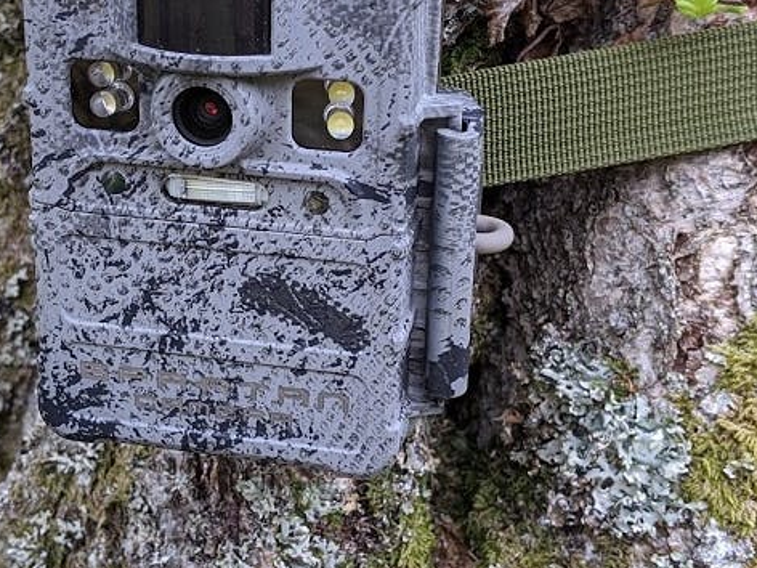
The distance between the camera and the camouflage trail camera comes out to 0.38 m.
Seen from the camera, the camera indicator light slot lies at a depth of 0.39 m.
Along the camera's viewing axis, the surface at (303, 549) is 0.42 m out.
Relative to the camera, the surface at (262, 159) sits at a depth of 0.38 m.
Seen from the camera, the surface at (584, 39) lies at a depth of 0.41 m.
